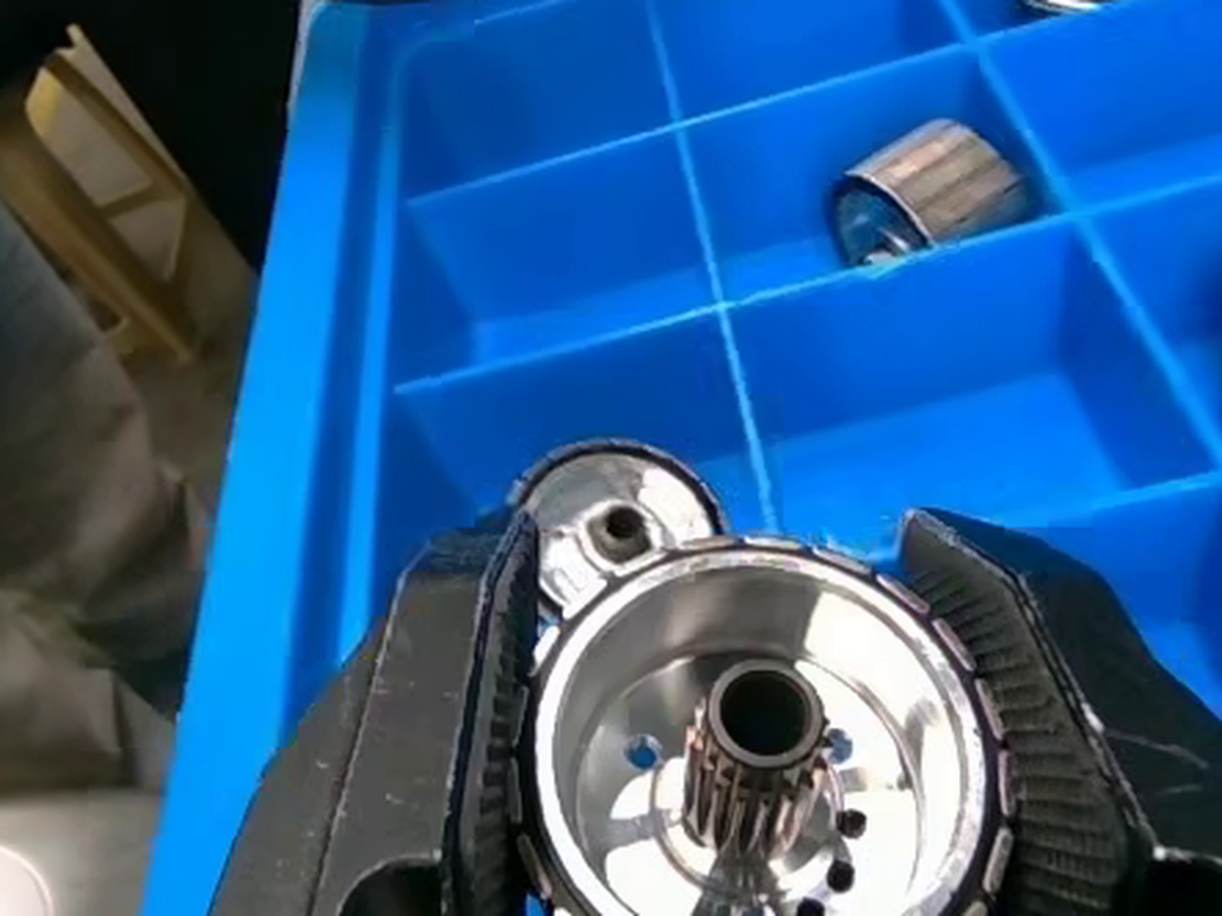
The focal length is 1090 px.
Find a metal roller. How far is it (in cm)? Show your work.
Location: (759, 812)
Edges: (546, 907), (974, 683)
Span in the image = √((974 − 546)² + (907 − 683)²) = 483 px
Physical span ≈ 3.3 cm
Distance = focal length × physical span / span in the image = 1090 × 3.3 / 483 = 7.4 cm
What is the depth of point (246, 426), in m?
0.155
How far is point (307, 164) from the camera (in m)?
0.196
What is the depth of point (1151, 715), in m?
0.066
